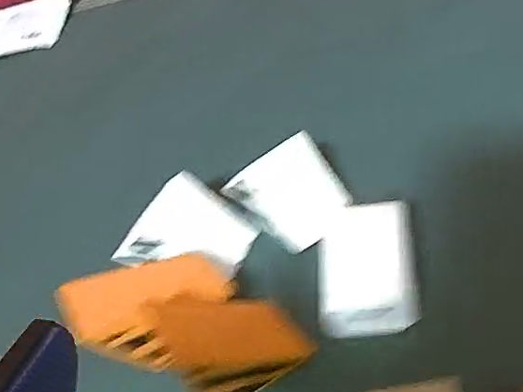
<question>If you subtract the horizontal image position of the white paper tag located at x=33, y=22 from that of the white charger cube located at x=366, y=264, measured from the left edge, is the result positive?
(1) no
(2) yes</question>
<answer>2</answer>
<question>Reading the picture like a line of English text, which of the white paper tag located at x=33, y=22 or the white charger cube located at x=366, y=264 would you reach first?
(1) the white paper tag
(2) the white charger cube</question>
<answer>1</answer>
